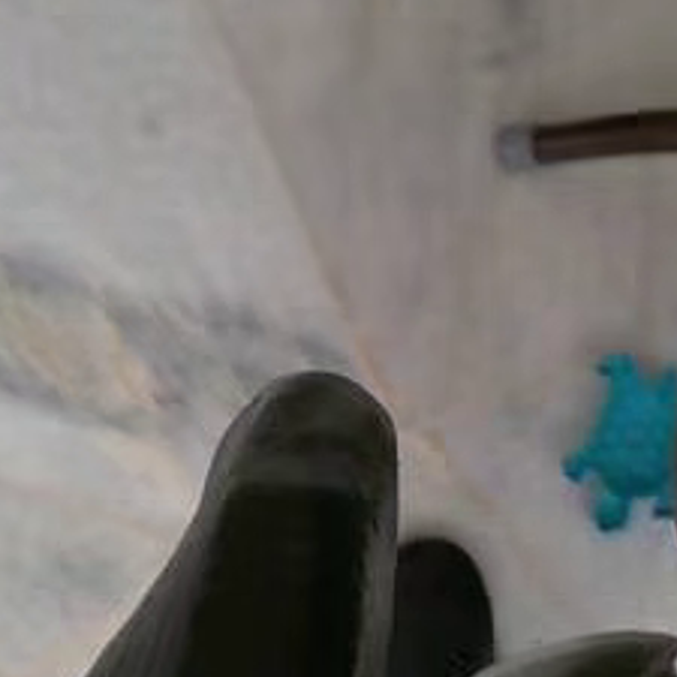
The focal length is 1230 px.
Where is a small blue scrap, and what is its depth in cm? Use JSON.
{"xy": [627, 443], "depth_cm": 62.8}
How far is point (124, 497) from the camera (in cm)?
62.6
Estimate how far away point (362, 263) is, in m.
0.646
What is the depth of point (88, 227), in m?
0.646
